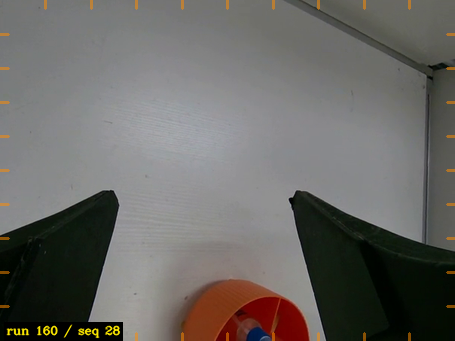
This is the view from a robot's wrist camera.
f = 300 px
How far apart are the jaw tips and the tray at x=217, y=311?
241 millimetres

